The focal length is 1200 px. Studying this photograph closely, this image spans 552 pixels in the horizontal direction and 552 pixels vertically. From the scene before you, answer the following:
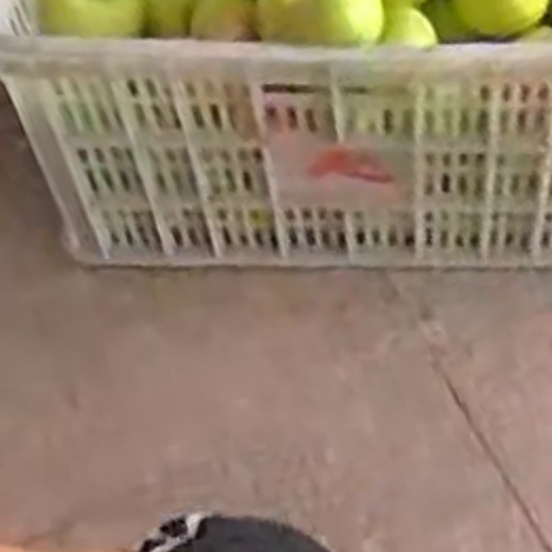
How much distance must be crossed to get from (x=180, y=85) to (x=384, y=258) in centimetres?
25.6

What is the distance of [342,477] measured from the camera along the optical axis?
104.2 centimetres

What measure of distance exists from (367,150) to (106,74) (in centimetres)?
21.3

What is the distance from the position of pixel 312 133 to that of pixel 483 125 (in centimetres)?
13.6

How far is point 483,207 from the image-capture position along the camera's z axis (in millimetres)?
1014

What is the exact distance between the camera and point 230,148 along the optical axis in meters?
0.989

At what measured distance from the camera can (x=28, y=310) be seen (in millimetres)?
1158

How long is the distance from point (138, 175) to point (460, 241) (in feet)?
0.936

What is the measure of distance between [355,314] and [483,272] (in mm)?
122

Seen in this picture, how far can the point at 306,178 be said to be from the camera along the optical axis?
100.6 cm

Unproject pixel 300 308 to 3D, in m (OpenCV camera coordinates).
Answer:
(0.022, 0.029, 1.081)

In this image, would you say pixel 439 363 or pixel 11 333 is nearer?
pixel 439 363

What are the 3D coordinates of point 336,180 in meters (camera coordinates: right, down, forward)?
(0.051, -0.080, 1.003)

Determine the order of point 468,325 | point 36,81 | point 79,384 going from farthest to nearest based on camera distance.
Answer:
point 79,384 → point 468,325 → point 36,81

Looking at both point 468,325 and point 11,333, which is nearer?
point 468,325

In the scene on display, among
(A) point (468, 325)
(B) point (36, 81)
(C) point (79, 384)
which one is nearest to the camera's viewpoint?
(B) point (36, 81)

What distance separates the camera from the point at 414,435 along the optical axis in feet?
3.377

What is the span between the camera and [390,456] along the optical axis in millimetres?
1032

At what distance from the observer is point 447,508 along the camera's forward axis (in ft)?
3.307

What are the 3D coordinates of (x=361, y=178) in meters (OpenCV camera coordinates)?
(0.071, -0.082, 0.997)

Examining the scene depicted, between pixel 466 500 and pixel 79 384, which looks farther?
pixel 79 384

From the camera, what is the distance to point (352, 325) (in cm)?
107.2

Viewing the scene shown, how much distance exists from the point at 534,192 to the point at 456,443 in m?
0.223
